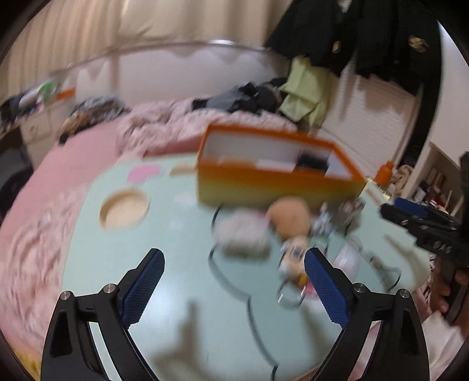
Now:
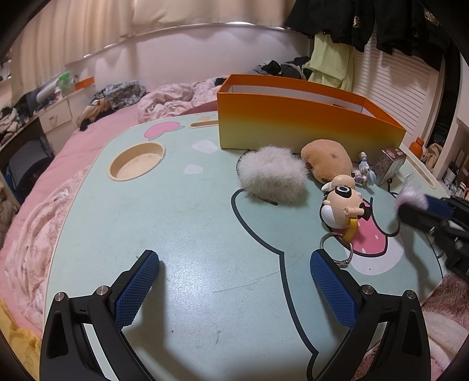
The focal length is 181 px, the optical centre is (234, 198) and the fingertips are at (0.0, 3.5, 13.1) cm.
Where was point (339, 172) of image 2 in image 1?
[298, 231]
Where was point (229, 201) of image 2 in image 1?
[208, 256]
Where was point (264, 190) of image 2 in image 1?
[235, 250]
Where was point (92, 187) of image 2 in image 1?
[85, 233]
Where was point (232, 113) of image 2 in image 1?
[209, 179]
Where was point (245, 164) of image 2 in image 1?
[220, 230]
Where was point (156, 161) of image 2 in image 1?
[142, 212]
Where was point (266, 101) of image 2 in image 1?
[239, 171]
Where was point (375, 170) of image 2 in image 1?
[334, 219]
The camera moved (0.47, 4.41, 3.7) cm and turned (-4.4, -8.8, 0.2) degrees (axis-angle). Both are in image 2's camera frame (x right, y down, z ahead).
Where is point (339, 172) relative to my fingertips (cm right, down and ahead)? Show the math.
Match in image 1: (298, 231)
Lens distortion: too large to triangulate
Depth: about 13.9 cm
Right of the camera: about 9.3 cm
Down from the camera: about -2.3 cm
From the fingertips = (right, down, depth) - fingertips = (9.3, -2.3, 13.9) - (0.0, 3.5, 13.1) = (9.3, -5.8, 0.8) cm
Would closing now pinch that exact spot? no
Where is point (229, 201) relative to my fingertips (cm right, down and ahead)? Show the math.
Match in image 1: (208, 256)
Lens distortion: too large to triangulate
Depth: about 14.7 cm
Right of the camera = (x - centre x) * depth / focal length = (229 - 234) * 14.7 / 181 = -0.4 cm
Down from the camera = (y - centre y) * depth / focal length = (201 - 198) * 14.7 / 181 = 0.2 cm
From the fingertips = (right, down, depth) - fingertips = (-0.4, 0.2, 14.7) - (0.0, 3.5, 13.1) = (-0.4, -3.3, 1.6) cm
Would closing now pinch that exact spot? no
